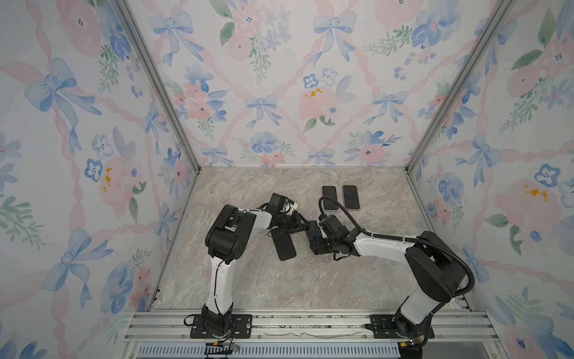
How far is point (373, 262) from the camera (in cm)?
90.5
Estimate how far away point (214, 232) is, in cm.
57.9
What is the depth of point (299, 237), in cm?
97.0
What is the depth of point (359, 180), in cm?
118.3
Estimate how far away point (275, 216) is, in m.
0.78
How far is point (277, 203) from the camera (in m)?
0.86
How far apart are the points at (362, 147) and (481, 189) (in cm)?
53.2
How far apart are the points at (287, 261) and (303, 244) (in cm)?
9.9
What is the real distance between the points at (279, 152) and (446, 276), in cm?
90.6
